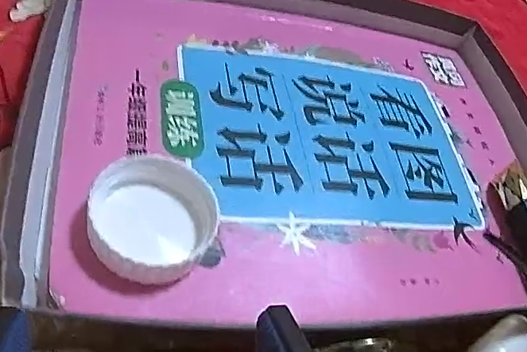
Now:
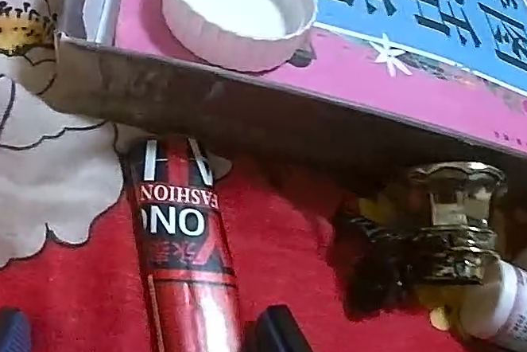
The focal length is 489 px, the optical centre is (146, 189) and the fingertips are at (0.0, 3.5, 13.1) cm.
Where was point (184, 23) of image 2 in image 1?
[105, 254]
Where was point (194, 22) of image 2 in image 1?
[112, 256]
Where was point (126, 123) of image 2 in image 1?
[68, 347]
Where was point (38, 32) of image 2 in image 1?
out of view
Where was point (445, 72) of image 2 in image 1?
[351, 235]
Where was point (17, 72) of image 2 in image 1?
out of view
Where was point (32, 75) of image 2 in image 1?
out of view
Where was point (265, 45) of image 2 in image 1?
[173, 266]
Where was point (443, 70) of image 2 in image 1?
[348, 234]
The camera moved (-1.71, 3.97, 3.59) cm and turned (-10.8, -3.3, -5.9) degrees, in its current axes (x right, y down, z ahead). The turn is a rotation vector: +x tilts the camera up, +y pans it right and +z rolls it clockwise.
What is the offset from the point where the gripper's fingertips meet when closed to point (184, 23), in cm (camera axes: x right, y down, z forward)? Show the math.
Match in image 1: (105, 254)
Lens distortion: small
Without the rotation = (105, 254) rotated by (10.8, 3.3, 5.9) degrees = (132, 158)
Disparity in y = 158 − 23 = 135 px
Pixels from centre = 158 − 189 = -31 px
Depth = (focal length × move down − pixels from centre × move ahead) / disparity = (489 × 3.97 − (-31) × 3.59) / 135 = (1941.33 − (-111.29)) / 135 = 2052.62 / 135 = 15.2 cm
Right of the camera ≈ 1.2 cm
Down from the camera ≈ -5.4 cm
Offset = (right, down, depth) − fingertips = (1.2, -5.4, 15.2) − (0.0, 3.5, 13.1) = (1.2, -8.9, 2.1) cm
Would the fingertips close on that exact spot? no
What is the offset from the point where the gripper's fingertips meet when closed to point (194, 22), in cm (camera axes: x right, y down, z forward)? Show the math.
Match in image 1: (112, 256)
Lens distortion: small
Without the rotation = (112, 256) rotated by (10.8, 3.3, 5.9) degrees = (138, 161)
Disparity in y = 161 − 22 = 139 px
Pixels from centre = 161 − 189 = -28 px
Depth = (focal length × move down − pixels from centre × move ahead) / disparity = (489 × 3.97 − (-28) × 3.59) / 139 = (1941.33 − (-100.52)) / 139 = 2041.85 / 139 = 14.7 cm
Right of the camera ≈ 1.5 cm
Down from the camera ≈ -5.2 cm
Offset = (right, down, depth) − fingertips = (1.5, -5.2, 14.7) − (0.0, 3.5, 13.1) = (1.5, -8.7, 1.6) cm
Would the fingertips close on that exact spot? no
